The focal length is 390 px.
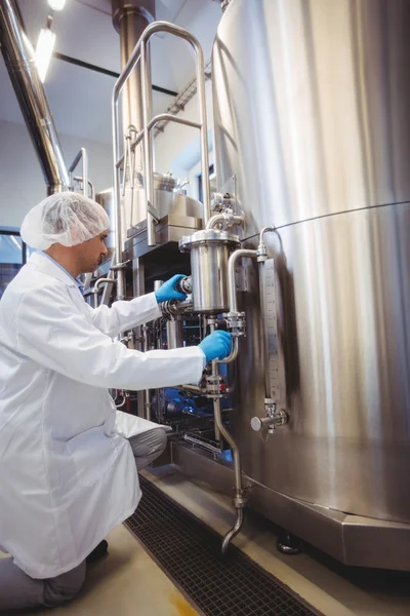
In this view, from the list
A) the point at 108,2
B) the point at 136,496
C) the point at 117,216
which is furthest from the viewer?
the point at 108,2

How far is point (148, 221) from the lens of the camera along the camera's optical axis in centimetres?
156

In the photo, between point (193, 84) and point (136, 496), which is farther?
point (193, 84)

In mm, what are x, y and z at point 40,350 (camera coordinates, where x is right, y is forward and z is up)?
(-423, 1013, -109)

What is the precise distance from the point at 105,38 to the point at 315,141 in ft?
10.9

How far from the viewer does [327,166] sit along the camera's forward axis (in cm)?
102

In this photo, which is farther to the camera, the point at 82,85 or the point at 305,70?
the point at 82,85

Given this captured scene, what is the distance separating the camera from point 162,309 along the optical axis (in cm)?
152

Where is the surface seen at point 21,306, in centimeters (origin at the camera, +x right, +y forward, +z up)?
(-48, 102, 0)

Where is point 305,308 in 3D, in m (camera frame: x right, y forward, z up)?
(0.27, 1.05, 0.00)

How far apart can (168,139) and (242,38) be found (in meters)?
3.53

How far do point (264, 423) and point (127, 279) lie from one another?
61.3 inches

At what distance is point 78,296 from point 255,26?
3.21 ft

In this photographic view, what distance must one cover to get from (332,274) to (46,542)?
3.24 ft

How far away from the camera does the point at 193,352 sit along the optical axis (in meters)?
1.04

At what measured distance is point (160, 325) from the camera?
75.4 inches

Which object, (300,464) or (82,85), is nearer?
(300,464)

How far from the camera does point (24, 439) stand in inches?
40.2

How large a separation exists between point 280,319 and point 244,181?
0.46 meters

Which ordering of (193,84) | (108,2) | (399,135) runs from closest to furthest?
(399,135) < (108,2) < (193,84)

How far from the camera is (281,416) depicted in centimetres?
108

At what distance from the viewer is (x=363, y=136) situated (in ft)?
3.22

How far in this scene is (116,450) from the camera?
115 cm
